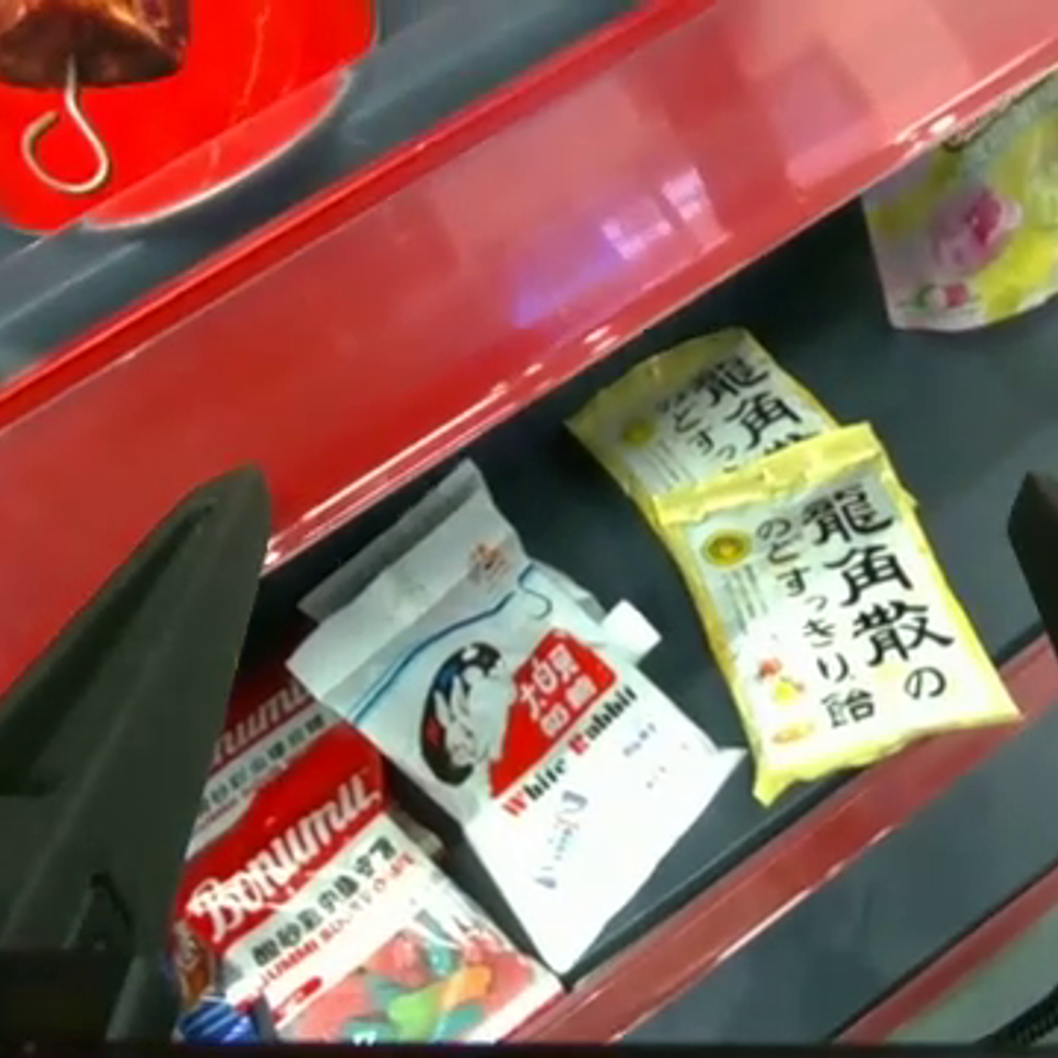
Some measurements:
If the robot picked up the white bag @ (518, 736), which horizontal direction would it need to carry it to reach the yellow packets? right
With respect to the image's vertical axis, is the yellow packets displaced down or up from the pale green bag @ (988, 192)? down
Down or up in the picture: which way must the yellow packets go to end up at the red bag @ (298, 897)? down
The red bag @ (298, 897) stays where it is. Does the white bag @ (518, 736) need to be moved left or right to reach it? left
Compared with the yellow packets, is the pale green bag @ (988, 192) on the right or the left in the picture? right
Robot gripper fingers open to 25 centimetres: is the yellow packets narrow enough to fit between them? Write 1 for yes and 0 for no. 1
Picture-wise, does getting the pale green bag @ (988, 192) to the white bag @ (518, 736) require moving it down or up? down
